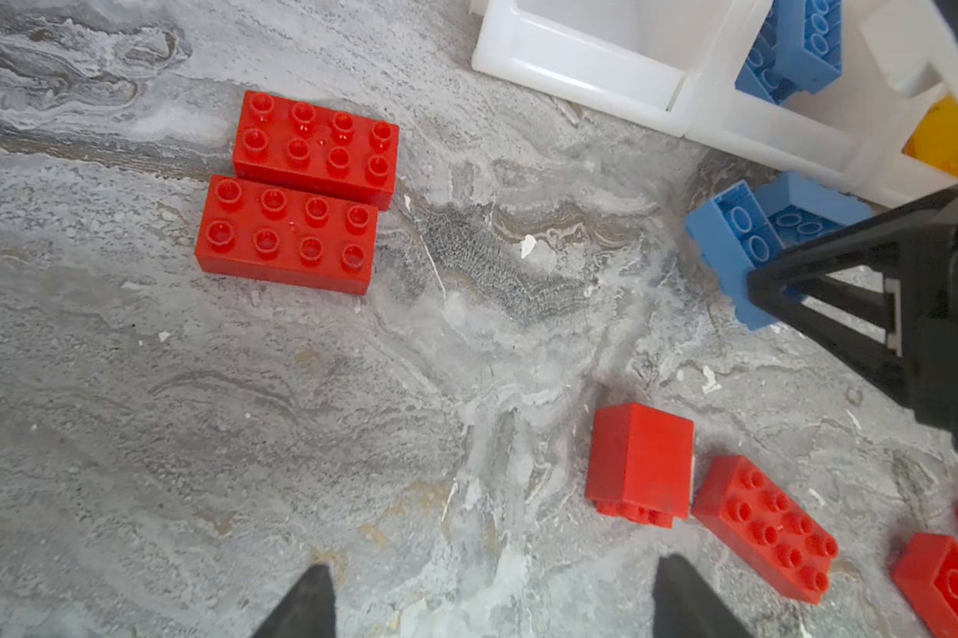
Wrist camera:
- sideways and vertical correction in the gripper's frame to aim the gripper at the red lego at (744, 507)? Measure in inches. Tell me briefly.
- The gripper should go 4.6 in right and 4.0 in down.
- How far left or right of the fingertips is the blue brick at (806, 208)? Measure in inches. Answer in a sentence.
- The lateral shift required before the jaws line up with the blue brick at (806, 208) is 7.0 in right.
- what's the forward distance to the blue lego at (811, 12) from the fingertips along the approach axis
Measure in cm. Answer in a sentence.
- Only counting the approach direction, the blue lego at (811, 12) is forward of the fingertip plane by 29.0 cm.
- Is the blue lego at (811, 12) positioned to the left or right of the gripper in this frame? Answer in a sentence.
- Horizontally, the blue lego at (811, 12) is offset from the gripper to the right.
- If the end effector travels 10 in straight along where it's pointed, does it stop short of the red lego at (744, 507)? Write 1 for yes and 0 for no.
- 0
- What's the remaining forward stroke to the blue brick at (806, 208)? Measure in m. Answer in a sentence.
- Depth-wise, along the approach, the blue brick at (806, 208) lies in front of the fingers by 0.217 m.
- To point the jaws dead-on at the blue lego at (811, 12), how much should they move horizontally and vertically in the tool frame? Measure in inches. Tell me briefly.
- Shift 7.7 in right and 3.5 in up.
